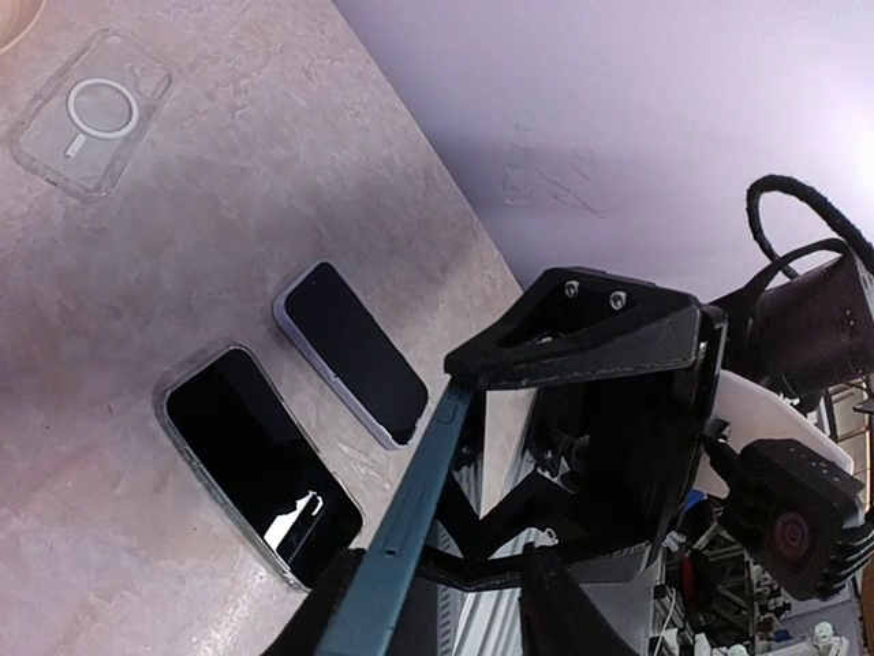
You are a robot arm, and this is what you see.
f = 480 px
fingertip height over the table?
The drop is 0.190 m.
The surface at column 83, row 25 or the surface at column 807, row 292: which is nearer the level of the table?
It's the surface at column 83, row 25.
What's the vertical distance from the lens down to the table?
The camera is at 0.256 m.
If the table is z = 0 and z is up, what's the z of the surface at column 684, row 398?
It's 0.233 m up.
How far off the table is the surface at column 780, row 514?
It's 0.257 m up.
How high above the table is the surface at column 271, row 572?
It's 0.000 m up.
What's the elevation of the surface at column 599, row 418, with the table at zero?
Its height is 0.196 m.
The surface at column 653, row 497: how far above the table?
Its height is 0.210 m.
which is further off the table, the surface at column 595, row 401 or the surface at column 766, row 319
The surface at column 766, row 319 is higher.
